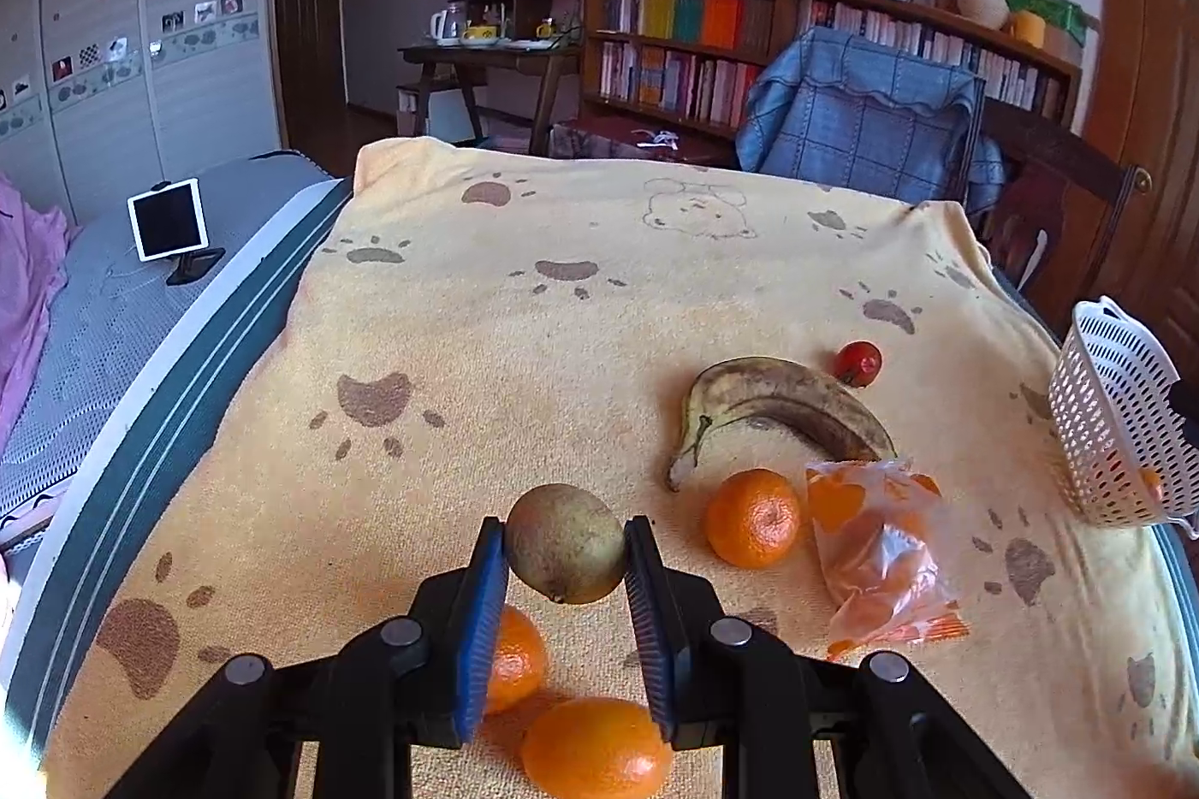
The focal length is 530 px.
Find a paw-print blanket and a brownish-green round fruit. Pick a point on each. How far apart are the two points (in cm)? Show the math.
Paw-print blanket: at (501, 325), depth ≈ 29.8 cm
Brownish-green round fruit: at (562, 541), depth ≈ 10.6 cm
Offset across the image ≈ 8.0 cm
Depth offset = 29.8 - 10.6 = 19.2 cm
Total distance = √(offset across the image² + depth offset²) = √(8.0² + 19.2²) = 20.8 cm
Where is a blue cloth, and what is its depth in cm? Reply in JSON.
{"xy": [843, 109], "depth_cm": 95.1}
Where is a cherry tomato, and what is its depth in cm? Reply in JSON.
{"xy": [857, 363], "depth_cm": 27.5}
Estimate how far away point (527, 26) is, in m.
1.976
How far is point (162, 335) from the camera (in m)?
0.849
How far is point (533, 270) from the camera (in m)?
0.344
